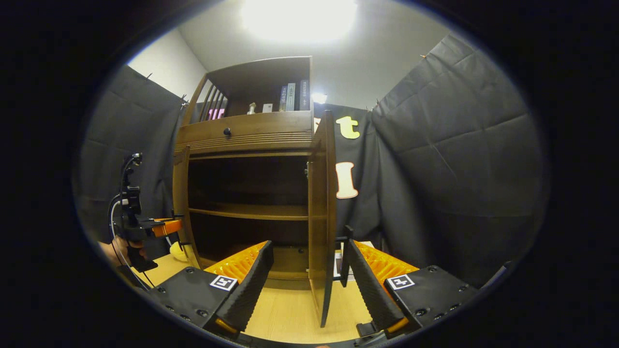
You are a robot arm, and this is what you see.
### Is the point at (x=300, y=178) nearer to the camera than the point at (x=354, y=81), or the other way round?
the point at (x=300, y=178)

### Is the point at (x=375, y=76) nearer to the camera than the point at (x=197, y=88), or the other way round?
the point at (x=197, y=88)

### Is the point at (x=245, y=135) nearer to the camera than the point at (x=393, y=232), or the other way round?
the point at (x=245, y=135)

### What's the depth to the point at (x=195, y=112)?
about 0.563 metres

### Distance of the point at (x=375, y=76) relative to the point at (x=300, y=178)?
about 1.828 metres

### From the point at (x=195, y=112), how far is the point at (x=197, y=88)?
about 0.158 metres

